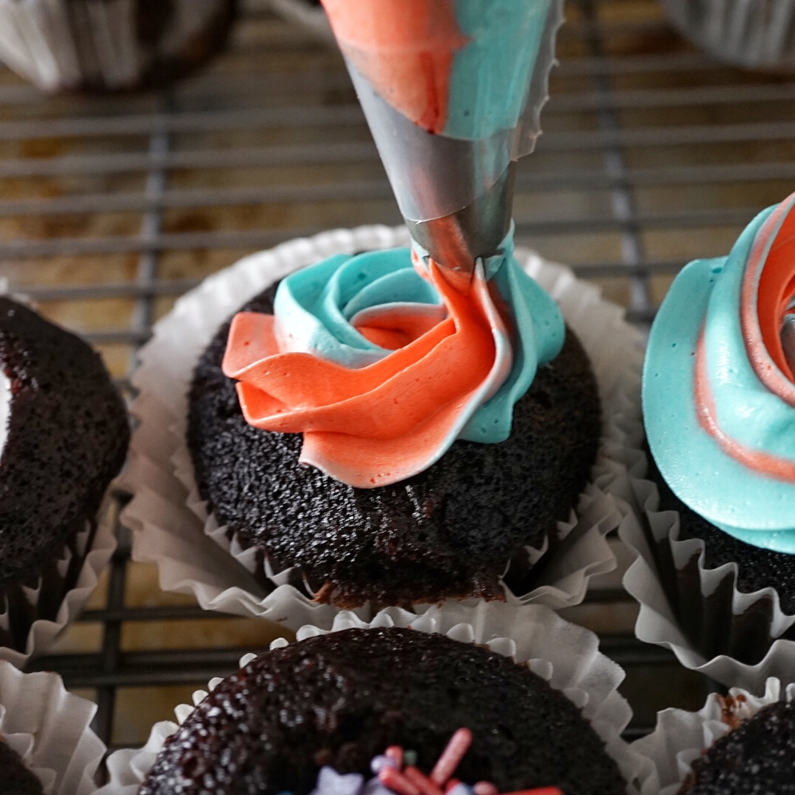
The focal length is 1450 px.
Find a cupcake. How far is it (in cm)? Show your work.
Location: (390, 514)
Endpoints: (132, 462), (613, 454)
Size in the image = √((613 - 132)² + (462 - 454)²) = 481 px
True size ≈ 7.0 cm
Distance from the camera = focal length · true size / size in the image = 1450 · 7.0 / 481 = 21.1 cm
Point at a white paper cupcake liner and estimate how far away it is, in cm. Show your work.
Location: (201, 536)
Endpoints: (129, 461), (634, 401)
Size in the image = √((634 - 129)² + (461 - 401)²) = 509 px
True size ≈ 7.9 cm
Distance from the camera = focal length · true size / size in the image = 1450 · 7.9 / 509 = 22.5 cm
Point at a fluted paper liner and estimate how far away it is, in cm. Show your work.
Location: (470, 626)
Endpoints: (109, 761), (617, 665)
Size in the image = √((617 - 109)² + (761 - 665)²) = 517 px
True size ≈ 7.1 cm
Distance from the camera = focal length · true size / size in the image = 1450 · 7.1 / 517 = 19.9 cm
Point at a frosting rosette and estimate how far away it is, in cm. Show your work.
Location: (391, 359)
Endpoints: (237, 388), (564, 328)
Size in the image = √((564 - 237)² + (388 - 328)²) = 332 px
True size ≈ 4.6 cm
Distance from the camera = focal length · true size / size in the image = 1450 · 4.6 / 332 = 20.1 cm
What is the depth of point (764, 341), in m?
0.201
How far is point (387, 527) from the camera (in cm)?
19.9
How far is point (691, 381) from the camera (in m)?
0.204
